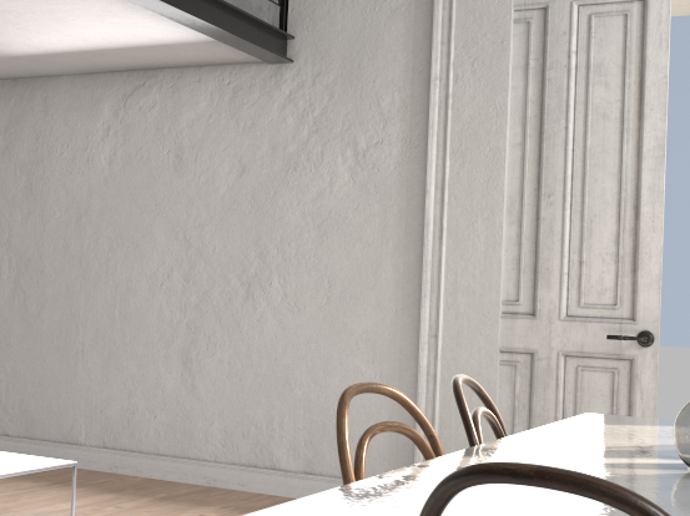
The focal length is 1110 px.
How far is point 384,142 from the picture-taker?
6038 mm

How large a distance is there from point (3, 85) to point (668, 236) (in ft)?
135

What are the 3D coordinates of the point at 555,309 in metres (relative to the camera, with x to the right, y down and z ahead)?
(1.06, 0.26, 5.61)

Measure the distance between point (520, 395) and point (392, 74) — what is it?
73.1 inches

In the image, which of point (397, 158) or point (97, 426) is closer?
point (397, 158)

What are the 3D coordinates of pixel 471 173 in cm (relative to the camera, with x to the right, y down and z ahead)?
(66, -44, 582)

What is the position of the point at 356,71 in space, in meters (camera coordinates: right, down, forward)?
(0.06, -1.03, 6.14)

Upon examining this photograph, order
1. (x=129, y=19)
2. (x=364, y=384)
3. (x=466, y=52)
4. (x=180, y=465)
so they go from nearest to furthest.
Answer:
(x=364, y=384)
(x=129, y=19)
(x=466, y=52)
(x=180, y=465)

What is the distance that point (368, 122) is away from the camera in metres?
6.09

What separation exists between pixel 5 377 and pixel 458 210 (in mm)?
3211

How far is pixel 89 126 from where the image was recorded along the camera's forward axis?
689 cm

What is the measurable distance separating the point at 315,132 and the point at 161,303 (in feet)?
4.59

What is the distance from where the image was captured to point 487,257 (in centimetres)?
576

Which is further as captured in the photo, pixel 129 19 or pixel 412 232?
pixel 412 232

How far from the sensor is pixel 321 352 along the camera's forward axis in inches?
241

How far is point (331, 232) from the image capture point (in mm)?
6143

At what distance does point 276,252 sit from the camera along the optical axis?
20.6 ft

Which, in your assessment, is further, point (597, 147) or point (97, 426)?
point (97, 426)

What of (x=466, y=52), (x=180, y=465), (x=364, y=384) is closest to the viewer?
(x=364, y=384)

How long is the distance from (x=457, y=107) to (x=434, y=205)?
53 cm

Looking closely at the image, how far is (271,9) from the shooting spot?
251 inches

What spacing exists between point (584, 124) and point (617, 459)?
11.4ft

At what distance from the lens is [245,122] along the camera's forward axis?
6.41 metres
